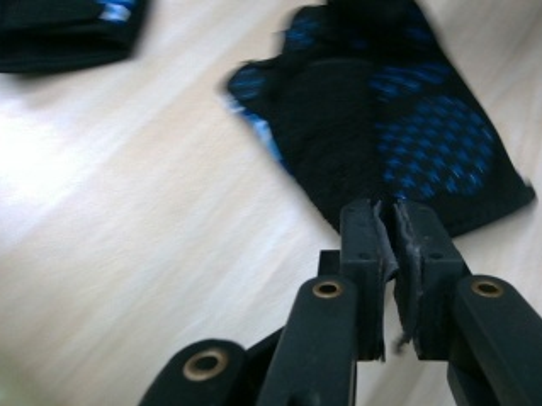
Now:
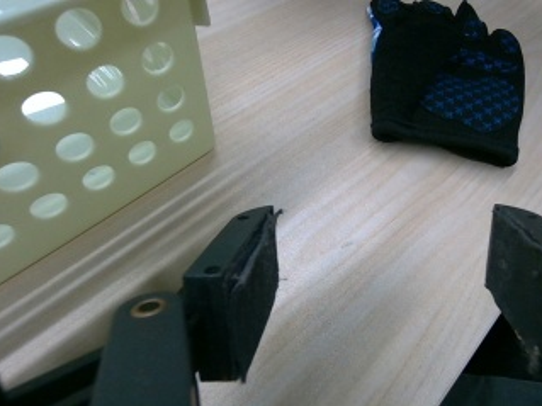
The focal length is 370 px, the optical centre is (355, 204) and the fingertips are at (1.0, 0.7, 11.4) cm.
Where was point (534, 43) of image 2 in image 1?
[515, 66]
